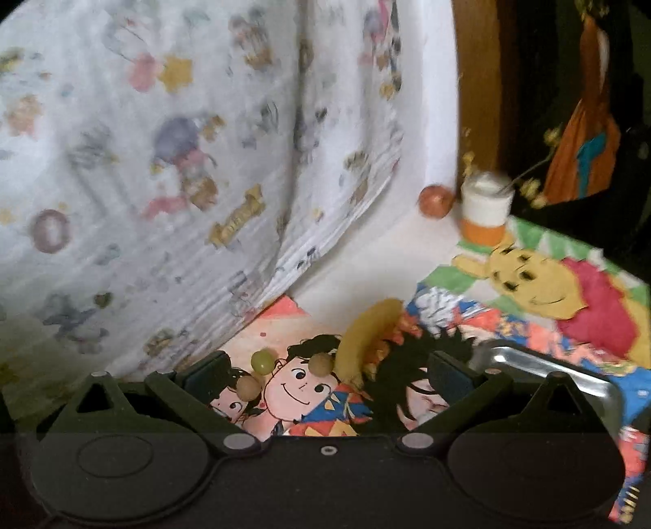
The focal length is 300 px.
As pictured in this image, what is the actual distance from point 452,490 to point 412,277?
15.72 inches

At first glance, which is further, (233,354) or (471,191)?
(471,191)

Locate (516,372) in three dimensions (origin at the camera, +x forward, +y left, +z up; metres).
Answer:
(0.276, -0.206, -0.102)

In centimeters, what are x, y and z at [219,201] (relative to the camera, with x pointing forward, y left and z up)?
(25.0, 9.6, 6.9)

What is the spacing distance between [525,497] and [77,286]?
10.92 inches

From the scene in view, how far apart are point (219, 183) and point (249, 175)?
31 mm

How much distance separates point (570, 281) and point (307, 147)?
0.428 m

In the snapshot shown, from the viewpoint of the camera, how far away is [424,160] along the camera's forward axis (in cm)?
54.2

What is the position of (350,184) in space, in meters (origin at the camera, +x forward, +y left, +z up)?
(0.363, -0.026, 0.118)

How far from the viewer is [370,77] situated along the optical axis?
31.6cm

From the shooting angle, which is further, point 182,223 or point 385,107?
point 385,107

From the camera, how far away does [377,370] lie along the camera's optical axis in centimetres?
31.4

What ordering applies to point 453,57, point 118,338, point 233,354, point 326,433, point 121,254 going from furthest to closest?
point 453,57
point 233,354
point 326,433
point 118,338
point 121,254

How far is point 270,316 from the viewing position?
1.246 ft

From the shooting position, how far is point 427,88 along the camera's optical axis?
1.486ft

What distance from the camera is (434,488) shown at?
0.041m

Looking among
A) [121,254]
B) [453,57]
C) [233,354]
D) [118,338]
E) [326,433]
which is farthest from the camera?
[453,57]

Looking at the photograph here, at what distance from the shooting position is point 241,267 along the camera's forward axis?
297 millimetres

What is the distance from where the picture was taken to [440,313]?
14.31 inches

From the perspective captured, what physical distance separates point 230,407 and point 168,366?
0.080 metres

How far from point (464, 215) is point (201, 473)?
498mm

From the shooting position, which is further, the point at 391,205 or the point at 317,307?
the point at 391,205

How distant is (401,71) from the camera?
0.396 m
